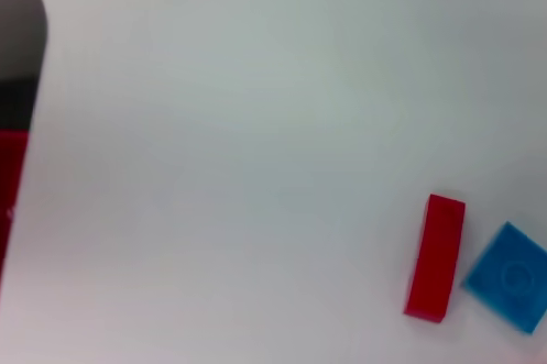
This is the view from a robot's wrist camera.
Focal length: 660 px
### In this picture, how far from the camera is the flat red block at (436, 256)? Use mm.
Approximately 278 millimeters.

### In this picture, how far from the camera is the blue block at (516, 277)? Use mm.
Approximately 277 millimeters.

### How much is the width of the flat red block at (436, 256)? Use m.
Approximately 0.016 meters.

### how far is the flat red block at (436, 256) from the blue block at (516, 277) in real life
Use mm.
Approximately 34 millimeters.

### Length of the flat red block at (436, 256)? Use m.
Approximately 0.051 meters.

